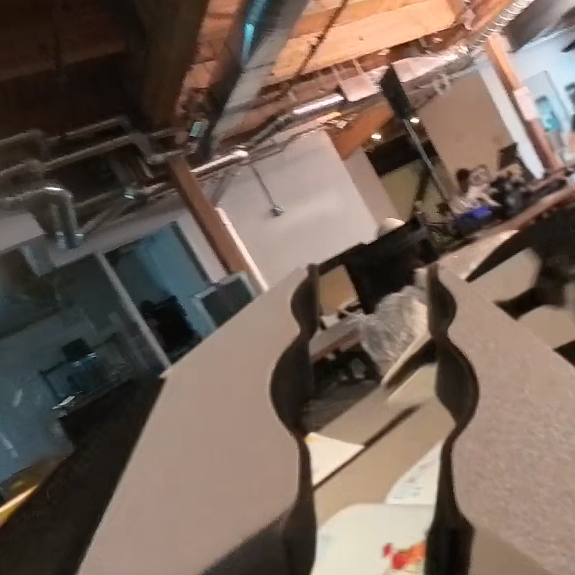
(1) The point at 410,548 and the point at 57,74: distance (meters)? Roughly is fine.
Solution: approx. 4.57 meters
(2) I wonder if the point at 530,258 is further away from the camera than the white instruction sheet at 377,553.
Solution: no
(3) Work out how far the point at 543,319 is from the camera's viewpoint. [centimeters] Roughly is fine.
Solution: approx. 23 centimeters
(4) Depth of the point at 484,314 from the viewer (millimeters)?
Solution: approx. 107 millimeters
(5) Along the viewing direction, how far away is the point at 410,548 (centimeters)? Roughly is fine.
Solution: approx. 32 centimeters
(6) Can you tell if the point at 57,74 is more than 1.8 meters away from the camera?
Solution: yes
